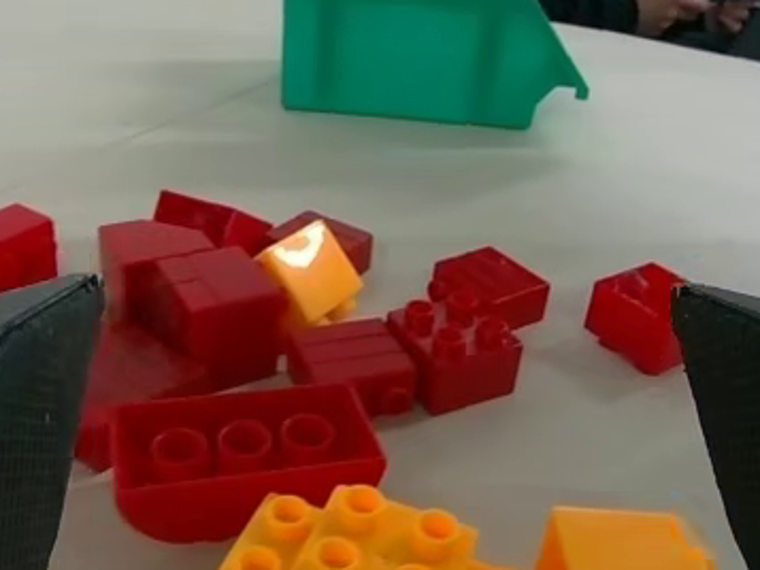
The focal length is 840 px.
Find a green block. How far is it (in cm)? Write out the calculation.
Position in the image: (380, 52)
Edge pixels: (284, 23), (562, 46)
Size in the image = sqrt((562 - 284)^2 + (46 - 23)^2) = 279 px
Real size: about 14.8 cm
Depth = focal length * real size / size in the image = 840 * 14.8 / 279 = 44.6 cm
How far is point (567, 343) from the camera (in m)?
0.29
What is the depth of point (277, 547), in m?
0.17
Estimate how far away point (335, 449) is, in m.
0.20
